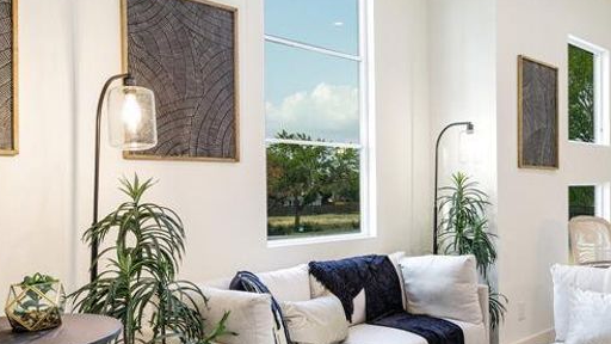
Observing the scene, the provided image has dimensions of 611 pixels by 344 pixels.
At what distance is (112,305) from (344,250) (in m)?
1.74

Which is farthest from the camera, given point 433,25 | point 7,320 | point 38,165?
point 433,25

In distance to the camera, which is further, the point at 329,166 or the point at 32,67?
the point at 329,166

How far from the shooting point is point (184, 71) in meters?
3.34

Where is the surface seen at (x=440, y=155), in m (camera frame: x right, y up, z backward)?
(1.02, 0.12, -4.58)

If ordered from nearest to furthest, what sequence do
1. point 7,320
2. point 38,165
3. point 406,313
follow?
point 7,320, point 38,165, point 406,313

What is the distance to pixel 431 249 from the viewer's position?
460 cm

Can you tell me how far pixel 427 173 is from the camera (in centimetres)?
461

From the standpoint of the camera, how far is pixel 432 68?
4.67 m

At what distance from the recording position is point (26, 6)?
2.89 m

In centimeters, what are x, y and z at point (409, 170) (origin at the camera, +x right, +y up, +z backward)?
(77, 1, -452)

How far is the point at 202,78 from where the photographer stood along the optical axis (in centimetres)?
340

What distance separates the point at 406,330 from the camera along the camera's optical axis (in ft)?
11.3

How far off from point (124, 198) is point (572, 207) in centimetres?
376

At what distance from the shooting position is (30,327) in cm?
201

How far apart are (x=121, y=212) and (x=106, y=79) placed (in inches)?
25.2

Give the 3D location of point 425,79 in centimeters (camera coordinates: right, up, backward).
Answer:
(91, 69, -465)

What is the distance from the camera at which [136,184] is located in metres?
3.02

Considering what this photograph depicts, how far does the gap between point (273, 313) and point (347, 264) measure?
2.74ft

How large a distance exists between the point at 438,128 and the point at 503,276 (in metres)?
1.19

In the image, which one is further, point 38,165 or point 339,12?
point 339,12

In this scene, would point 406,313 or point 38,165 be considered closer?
point 38,165

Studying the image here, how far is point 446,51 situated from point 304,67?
1.19m
